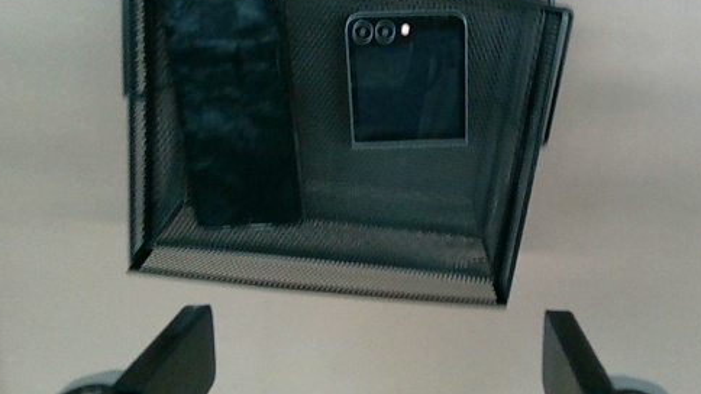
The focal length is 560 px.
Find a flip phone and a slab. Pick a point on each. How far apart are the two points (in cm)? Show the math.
Flip phone: pixel (409, 78), depth ≈ 34.0 cm
Slab: pixel (231, 100), depth ≈ 34.3 cm
Gap in the image plane ≈ 11.0 cm
Depth gap = 34.3 - 34.0 = 0.3 cm
Straight-line distance = √(gap in the image plane² + depth gap²) = √(11.0² + 0.3²) = 11.0 cm
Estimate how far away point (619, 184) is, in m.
0.51
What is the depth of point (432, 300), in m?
0.36
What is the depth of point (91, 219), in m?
0.50
